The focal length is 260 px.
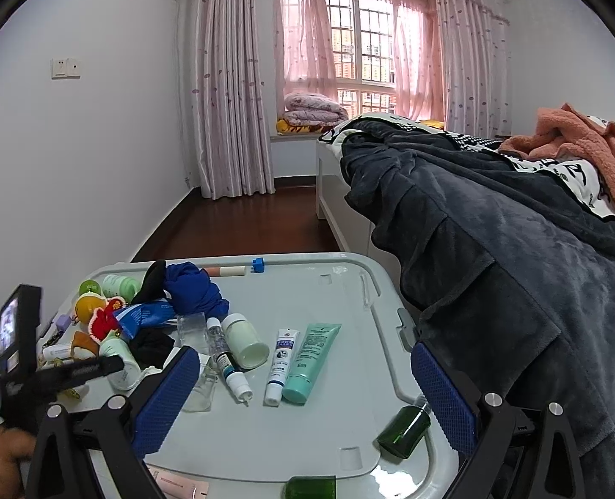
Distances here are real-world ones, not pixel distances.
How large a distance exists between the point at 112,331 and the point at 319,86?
2596 millimetres

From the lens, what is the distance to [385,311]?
13.72 inches

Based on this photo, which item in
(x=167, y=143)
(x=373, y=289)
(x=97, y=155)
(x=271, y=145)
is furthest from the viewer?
(x=271, y=145)

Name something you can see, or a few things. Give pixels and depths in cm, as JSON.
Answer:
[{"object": "white tube", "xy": [281, 362], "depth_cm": 27.6}, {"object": "dark blanket", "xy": [493, 256], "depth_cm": 23.0}, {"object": "dropper bottle", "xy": [228, 362], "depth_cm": 26.9}, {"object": "white jar", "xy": [245, 341], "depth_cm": 27.8}, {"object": "teal tube", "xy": [311, 362], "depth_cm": 26.3}, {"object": "dark green bottle", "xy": [404, 429], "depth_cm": 18.4}]

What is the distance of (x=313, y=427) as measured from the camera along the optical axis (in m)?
0.21

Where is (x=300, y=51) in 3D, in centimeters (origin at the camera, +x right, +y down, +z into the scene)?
(-6.3, -192.6, 198.9)

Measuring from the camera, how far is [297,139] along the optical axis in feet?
6.26

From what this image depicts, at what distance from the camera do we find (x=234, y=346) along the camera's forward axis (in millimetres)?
281

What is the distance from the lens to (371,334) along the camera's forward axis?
0.32 meters

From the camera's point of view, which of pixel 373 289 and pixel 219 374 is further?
pixel 373 289

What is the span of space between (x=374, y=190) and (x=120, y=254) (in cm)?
105.1

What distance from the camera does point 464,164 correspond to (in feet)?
1.60

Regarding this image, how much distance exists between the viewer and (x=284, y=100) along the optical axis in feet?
5.91

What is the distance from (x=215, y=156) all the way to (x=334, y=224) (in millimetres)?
1198

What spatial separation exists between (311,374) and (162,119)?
66.97 inches

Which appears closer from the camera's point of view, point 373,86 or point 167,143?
point 167,143

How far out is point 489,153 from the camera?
478 mm

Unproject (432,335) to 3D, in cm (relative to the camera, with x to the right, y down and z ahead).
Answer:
(15.0, 10.0, 27.4)
